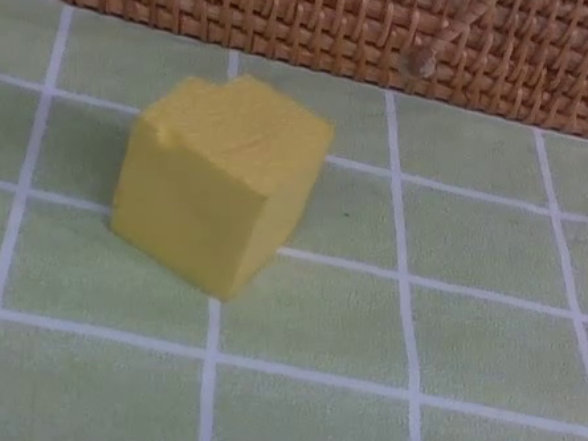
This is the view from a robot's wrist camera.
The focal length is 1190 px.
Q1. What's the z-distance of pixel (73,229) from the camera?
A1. 27.6cm

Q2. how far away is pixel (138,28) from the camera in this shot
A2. 34.0cm

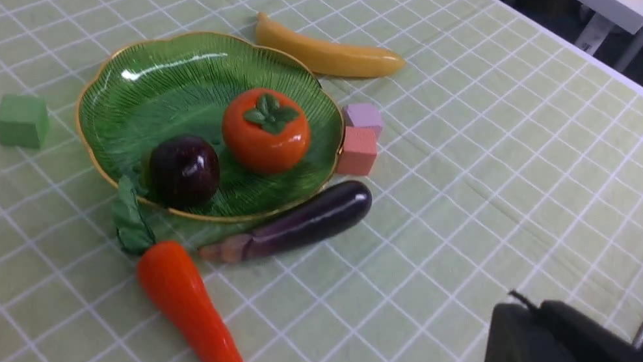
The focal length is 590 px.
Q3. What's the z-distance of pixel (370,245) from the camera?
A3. 53.6cm

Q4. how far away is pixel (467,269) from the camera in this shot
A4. 54.3cm

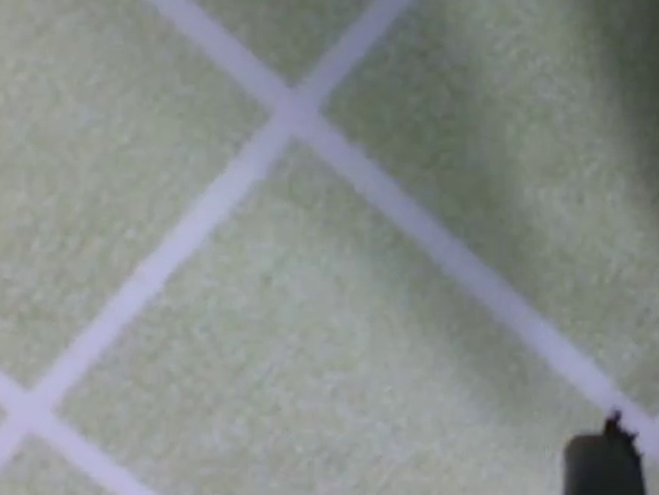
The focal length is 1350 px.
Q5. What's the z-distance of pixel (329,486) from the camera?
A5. 13.9cm

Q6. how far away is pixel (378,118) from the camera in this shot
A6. 12.9cm

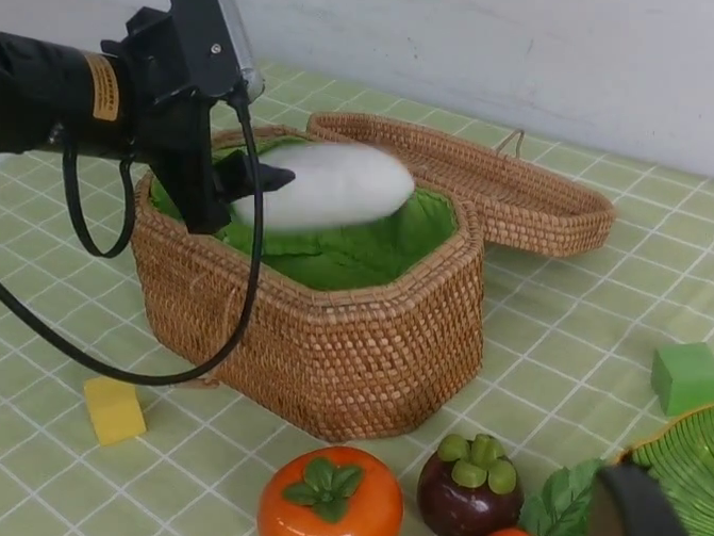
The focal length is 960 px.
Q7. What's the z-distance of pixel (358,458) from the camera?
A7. 58.6cm

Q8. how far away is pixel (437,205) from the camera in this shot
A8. 69.0cm

